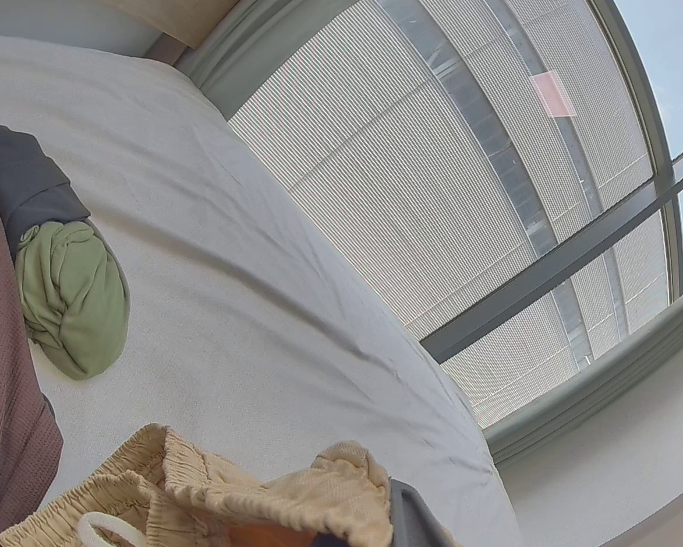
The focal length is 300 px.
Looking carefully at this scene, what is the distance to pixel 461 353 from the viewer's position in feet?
4.648

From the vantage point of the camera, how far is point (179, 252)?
0.375 meters

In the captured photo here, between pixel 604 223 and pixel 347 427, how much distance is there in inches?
62.93

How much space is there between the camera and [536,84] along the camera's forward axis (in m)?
1.043

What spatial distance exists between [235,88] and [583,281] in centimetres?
175.8

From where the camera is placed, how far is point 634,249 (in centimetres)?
121.8

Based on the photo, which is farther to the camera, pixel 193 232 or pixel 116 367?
pixel 193 232

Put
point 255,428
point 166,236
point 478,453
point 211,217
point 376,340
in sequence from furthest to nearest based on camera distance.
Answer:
point 478,453 > point 376,340 > point 211,217 > point 166,236 > point 255,428

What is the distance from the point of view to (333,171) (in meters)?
1.191

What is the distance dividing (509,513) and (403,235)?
1.201 m

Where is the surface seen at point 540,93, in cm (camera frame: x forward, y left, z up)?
(105.6, -81.2, 80.6)

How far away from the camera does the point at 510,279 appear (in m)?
1.384

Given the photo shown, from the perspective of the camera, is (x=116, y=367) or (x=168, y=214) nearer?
(x=116, y=367)

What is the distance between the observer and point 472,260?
1.350 metres

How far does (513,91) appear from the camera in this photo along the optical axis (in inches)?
41.79

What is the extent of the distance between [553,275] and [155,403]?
153.6cm

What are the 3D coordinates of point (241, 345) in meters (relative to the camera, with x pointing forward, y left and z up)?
(0.362, 0.125, -0.086)

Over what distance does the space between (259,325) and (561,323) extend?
162.9 cm

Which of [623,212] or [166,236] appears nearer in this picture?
[166,236]

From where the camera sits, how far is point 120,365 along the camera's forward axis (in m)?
0.219

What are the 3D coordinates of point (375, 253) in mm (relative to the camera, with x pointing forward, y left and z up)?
(1331, -149, 87)

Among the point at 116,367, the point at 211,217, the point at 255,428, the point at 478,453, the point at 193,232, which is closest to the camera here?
the point at 116,367

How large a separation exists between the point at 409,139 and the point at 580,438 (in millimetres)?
2015
